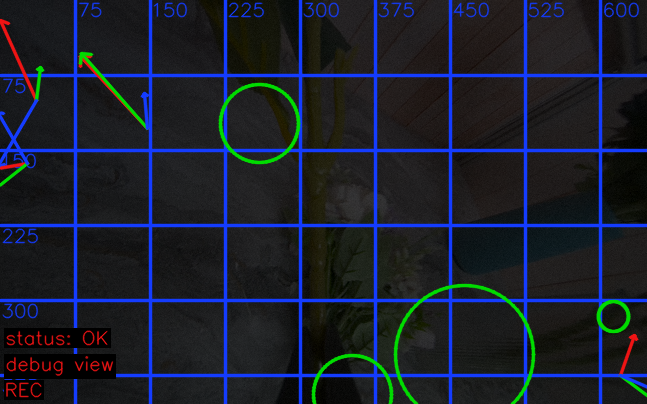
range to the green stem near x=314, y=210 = 3 in
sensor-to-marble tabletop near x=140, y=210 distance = 7 in
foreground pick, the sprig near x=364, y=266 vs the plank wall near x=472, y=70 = The sprig
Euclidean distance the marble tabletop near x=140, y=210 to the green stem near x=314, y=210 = 7 in
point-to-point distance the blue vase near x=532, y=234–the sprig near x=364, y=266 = 14 in
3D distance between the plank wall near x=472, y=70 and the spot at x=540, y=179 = 14 in
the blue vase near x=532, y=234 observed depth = 15 in
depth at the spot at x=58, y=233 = 6 in
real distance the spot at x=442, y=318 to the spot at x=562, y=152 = 25 in
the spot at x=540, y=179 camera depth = 24 in
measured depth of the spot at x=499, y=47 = 19 in
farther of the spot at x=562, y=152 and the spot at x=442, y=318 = The spot at x=562, y=152
